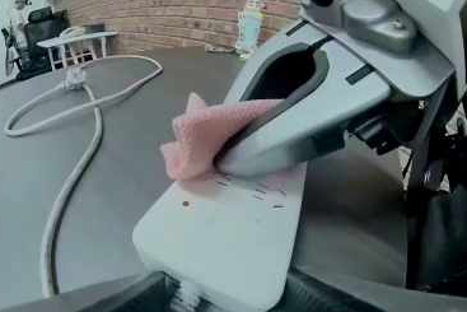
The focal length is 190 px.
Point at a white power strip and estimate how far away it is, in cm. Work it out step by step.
Pixel: (220, 233)
Endpoints: (144, 217), (293, 244)
Size in the image = √((293 - 144)² + (244 - 217)²) = 151 px
Actual size ≈ 8.4 cm
Depth = focal length × actual size / size in the image = 190 × 8.4 / 151 = 10.6 cm
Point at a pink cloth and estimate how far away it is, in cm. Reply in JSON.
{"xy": [206, 127], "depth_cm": 11.0}
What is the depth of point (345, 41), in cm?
9.6
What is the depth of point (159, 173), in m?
0.167
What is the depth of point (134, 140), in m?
0.199
